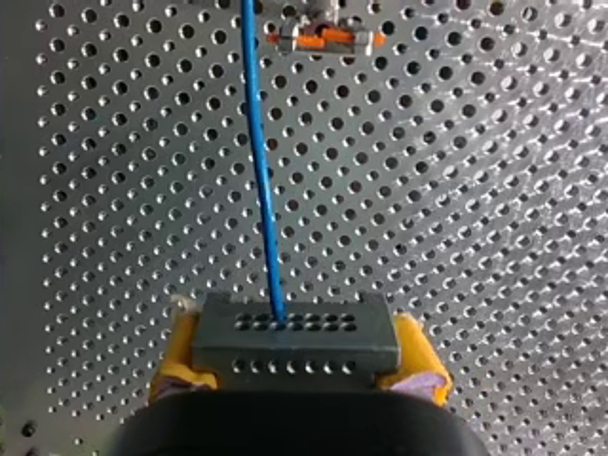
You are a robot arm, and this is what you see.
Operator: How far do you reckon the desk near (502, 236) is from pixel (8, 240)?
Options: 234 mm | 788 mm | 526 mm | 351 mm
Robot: 351 mm
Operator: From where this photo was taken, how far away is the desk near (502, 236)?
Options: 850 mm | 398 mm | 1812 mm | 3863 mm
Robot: 398 mm
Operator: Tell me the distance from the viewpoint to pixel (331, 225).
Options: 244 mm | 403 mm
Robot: 403 mm
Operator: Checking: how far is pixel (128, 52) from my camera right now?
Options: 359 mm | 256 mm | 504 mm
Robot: 359 mm
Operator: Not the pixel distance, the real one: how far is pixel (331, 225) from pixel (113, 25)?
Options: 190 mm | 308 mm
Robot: 190 mm
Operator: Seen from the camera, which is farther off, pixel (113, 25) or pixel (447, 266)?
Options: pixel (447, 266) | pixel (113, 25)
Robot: pixel (447, 266)
